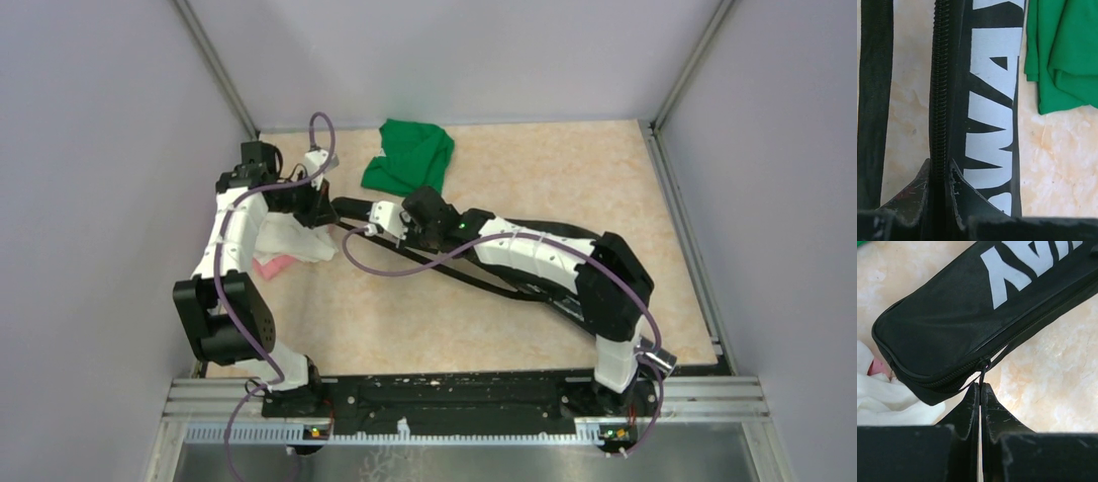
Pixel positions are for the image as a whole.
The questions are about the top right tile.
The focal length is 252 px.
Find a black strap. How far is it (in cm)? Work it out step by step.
Position in the image: (874, 92)
Edge pixels: (859, 98), (889, 99)
Size in pixels = sqrt((889 - 859)^2 + (99 - 98)^2) = 30 px
True size ≈ 2.7 cm
Depth = focal length * true size / size in pixels = 252 * 2.7 / 30 = 22.7 cm
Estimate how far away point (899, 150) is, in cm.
25.1
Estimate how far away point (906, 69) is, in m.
0.240
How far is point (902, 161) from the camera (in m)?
0.253
